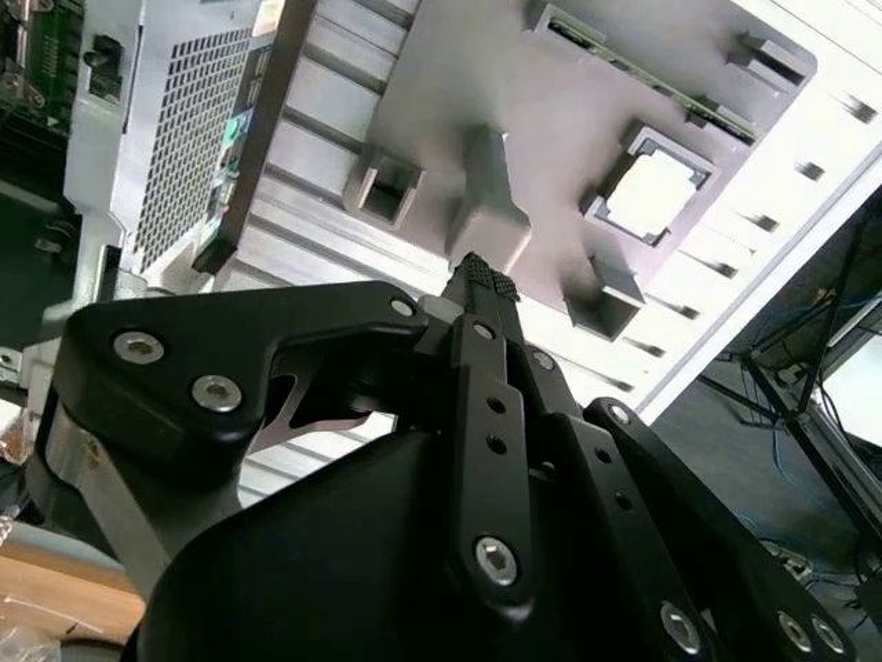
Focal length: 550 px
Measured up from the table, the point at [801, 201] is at 0 centimetres.
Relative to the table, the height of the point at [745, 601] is 31 centimetres.
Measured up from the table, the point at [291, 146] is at 0 centimetres.
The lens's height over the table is 35 centimetres.
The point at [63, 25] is 2 centimetres above the table.
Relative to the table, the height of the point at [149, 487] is 31 centimetres.
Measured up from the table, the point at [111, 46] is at 17 centimetres.
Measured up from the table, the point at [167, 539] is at 32 centimetres.
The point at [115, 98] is 17 centimetres above the table.
